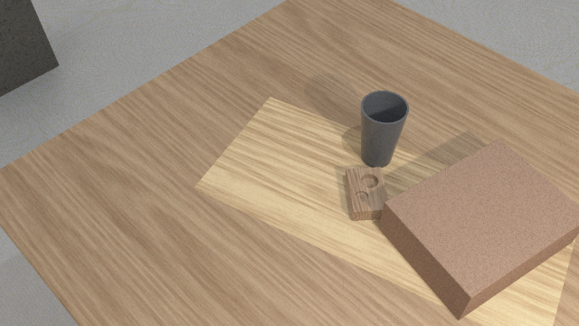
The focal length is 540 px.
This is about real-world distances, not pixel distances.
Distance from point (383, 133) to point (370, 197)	97 mm
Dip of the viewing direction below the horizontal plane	50°
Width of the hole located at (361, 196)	20 mm
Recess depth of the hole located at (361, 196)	4 mm
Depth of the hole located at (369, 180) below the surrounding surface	10 mm
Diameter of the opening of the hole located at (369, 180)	27 mm
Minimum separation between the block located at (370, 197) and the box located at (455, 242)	6 mm
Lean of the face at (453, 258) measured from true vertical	90°
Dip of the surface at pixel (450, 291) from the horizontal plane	90°
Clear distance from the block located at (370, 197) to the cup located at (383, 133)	15 mm
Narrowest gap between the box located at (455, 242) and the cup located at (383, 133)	81 mm
